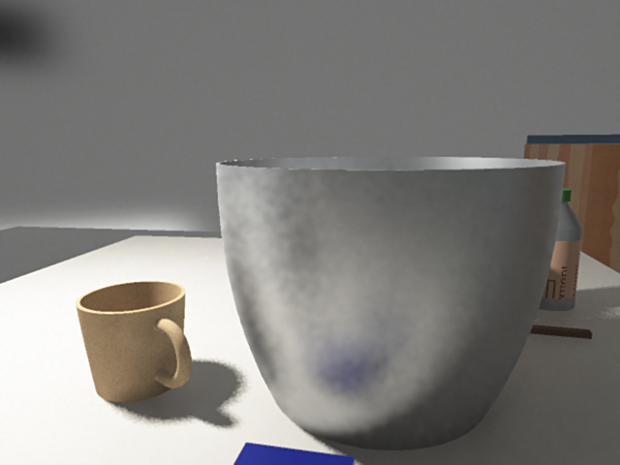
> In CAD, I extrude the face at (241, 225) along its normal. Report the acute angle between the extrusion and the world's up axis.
87 deg.
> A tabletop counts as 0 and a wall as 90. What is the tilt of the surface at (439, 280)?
84 deg.
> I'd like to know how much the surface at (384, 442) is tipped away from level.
66 deg.
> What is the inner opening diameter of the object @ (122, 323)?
7.6 cm.
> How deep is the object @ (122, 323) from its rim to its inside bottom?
6.7 cm.
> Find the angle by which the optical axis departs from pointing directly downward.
79 deg.
